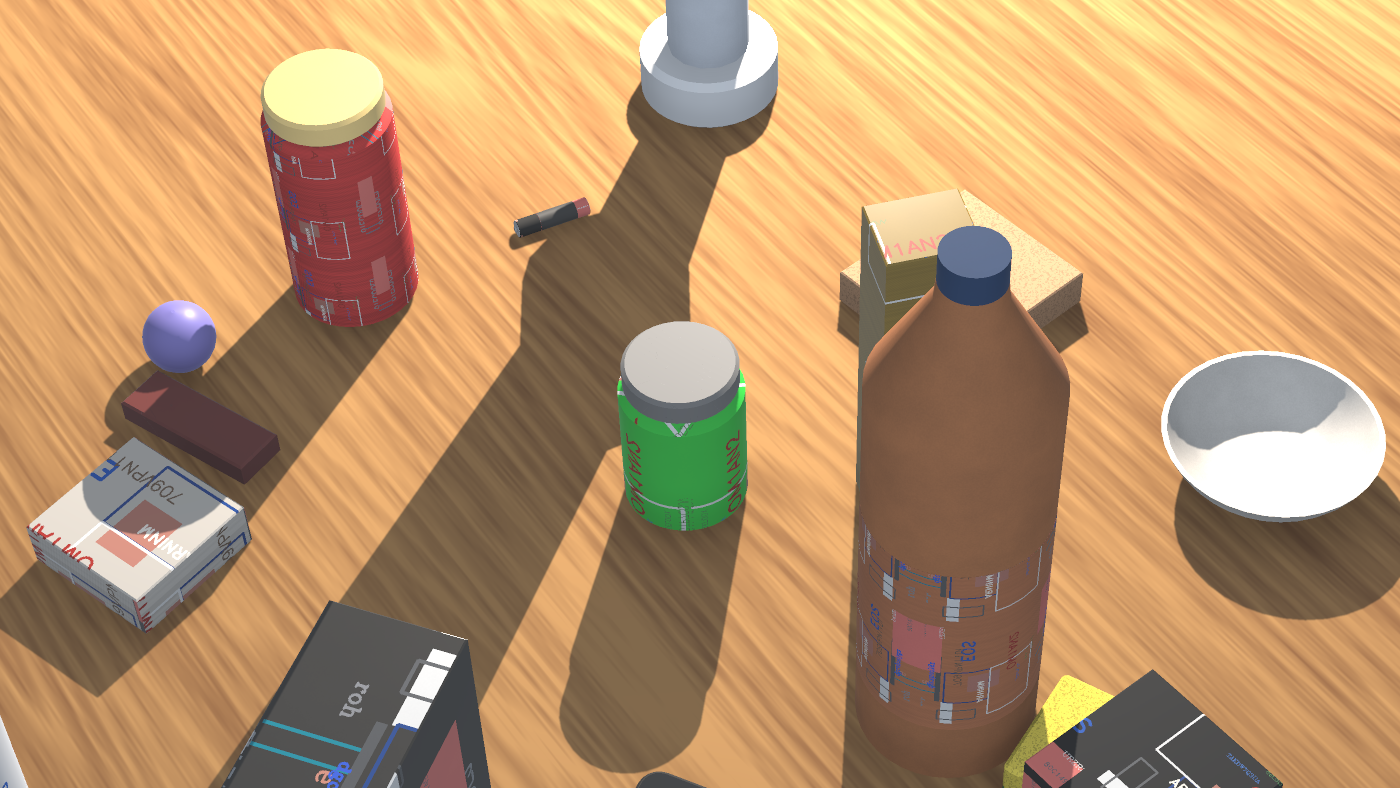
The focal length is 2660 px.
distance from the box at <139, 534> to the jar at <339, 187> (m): 0.21
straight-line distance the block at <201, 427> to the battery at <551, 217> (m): 0.24
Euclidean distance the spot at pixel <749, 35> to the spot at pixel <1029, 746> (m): 0.52
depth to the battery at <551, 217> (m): 1.52
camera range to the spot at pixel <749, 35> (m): 1.59
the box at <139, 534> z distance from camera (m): 1.35
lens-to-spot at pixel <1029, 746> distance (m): 1.25
